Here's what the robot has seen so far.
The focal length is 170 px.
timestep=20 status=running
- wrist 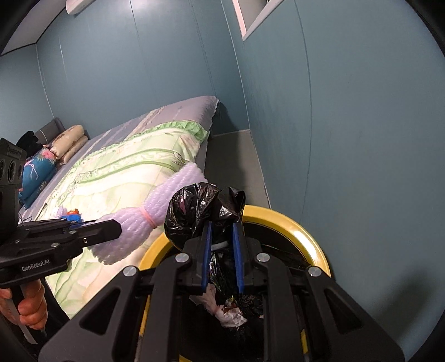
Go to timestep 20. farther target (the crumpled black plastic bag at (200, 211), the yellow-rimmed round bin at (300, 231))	the yellow-rimmed round bin
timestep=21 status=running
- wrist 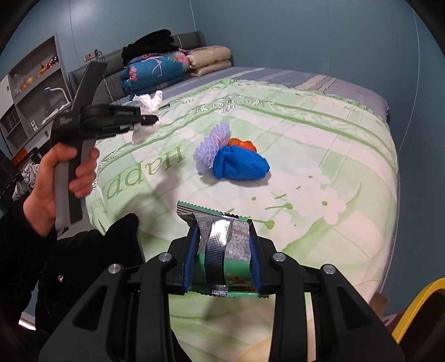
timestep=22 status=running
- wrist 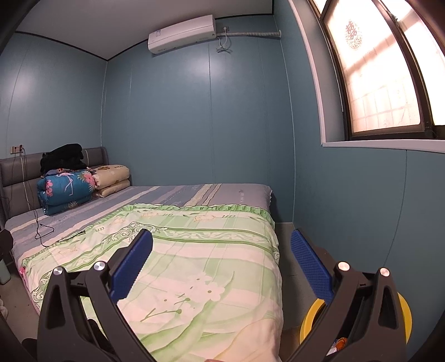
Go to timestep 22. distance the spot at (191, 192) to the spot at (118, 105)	179 centimetres
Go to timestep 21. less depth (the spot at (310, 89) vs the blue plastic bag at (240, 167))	the blue plastic bag at (240, 167)
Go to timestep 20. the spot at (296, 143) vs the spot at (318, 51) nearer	the spot at (318, 51)
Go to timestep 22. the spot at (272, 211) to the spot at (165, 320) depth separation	156 centimetres
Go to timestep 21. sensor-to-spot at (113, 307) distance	4 centimetres
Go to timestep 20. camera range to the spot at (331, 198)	20 centimetres
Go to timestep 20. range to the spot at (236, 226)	11 centimetres
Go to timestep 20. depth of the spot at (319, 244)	25 centimetres
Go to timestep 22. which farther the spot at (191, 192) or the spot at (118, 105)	the spot at (118, 105)
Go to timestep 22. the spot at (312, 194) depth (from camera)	111 centimetres
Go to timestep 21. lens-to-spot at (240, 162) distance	28 centimetres
